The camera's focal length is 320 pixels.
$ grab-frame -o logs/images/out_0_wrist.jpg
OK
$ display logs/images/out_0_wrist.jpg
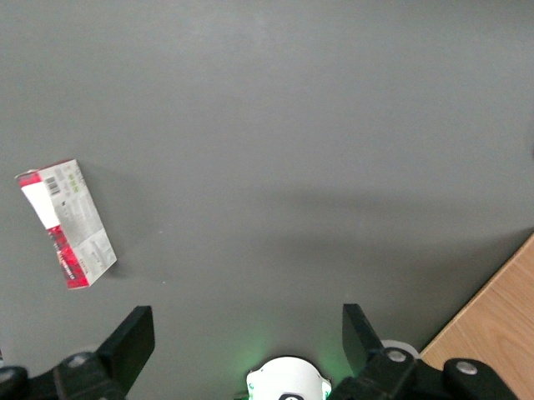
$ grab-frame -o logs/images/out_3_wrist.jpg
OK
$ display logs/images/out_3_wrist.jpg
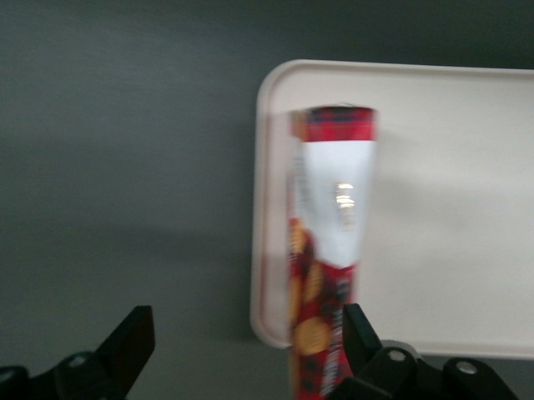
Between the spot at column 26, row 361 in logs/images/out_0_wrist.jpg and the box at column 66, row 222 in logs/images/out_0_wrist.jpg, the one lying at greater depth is the spot at column 26, row 361 in logs/images/out_0_wrist.jpg.
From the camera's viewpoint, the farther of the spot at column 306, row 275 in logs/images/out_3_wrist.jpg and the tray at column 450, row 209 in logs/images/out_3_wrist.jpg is the tray at column 450, row 209 in logs/images/out_3_wrist.jpg.
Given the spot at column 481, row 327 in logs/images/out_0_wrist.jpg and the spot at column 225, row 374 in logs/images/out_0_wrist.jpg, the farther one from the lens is the spot at column 225, row 374 in logs/images/out_0_wrist.jpg.
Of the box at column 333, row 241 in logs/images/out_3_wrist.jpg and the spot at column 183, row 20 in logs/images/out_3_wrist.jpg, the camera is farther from the spot at column 183, row 20 in logs/images/out_3_wrist.jpg.
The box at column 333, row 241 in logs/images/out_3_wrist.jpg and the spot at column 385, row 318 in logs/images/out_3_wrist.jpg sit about 17.3cm from each other.
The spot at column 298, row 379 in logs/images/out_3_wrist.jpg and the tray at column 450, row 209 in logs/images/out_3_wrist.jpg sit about 20.1cm from each other.
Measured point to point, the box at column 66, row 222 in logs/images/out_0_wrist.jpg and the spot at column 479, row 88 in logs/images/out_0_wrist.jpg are 71.7cm apart.
